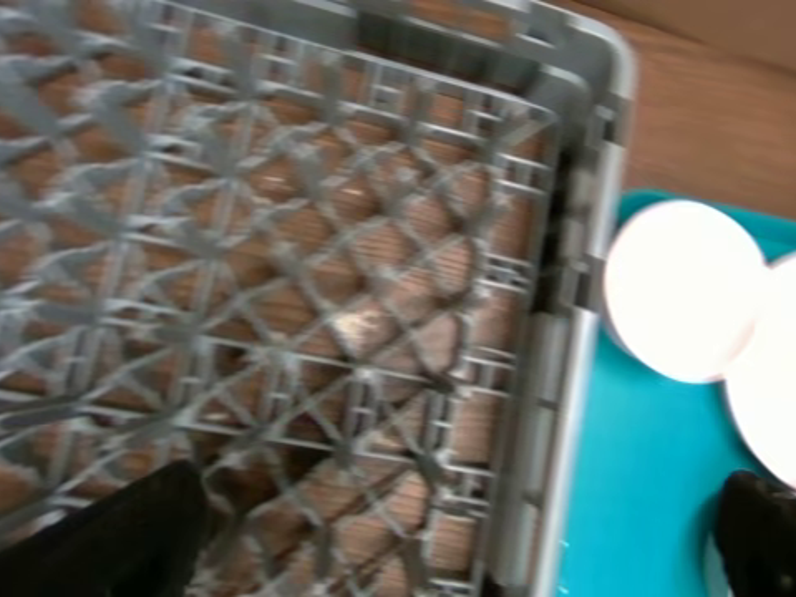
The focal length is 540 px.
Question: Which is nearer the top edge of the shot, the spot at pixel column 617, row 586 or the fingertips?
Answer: the fingertips

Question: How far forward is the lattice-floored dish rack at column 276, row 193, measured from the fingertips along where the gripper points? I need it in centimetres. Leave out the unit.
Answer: 27.5

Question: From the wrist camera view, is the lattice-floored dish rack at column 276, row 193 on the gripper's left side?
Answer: yes

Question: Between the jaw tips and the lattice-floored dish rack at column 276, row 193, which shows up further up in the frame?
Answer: the lattice-floored dish rack at column 276, row 193

